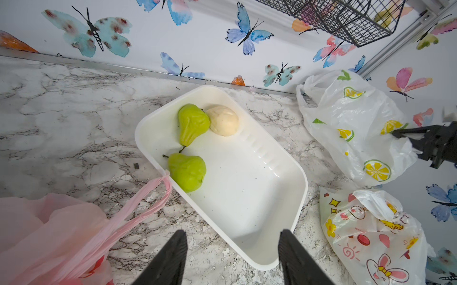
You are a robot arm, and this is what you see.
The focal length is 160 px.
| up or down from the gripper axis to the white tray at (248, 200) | down |
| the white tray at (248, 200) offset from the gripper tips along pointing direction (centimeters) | 22.6 |
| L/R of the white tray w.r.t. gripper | right |
